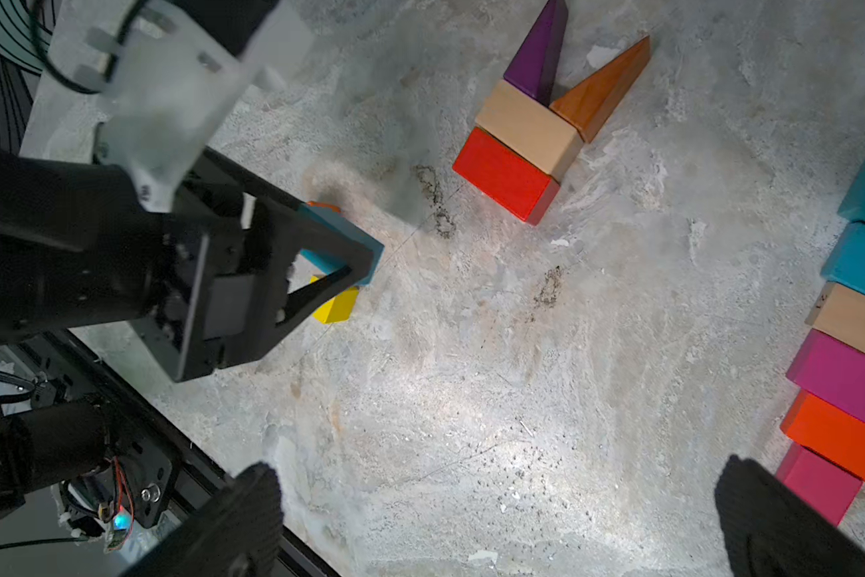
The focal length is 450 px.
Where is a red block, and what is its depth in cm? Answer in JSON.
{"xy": [491, 166], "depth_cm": 27.6}
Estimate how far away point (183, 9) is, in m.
0.158
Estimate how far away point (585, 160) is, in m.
0.286
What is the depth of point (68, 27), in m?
0.453
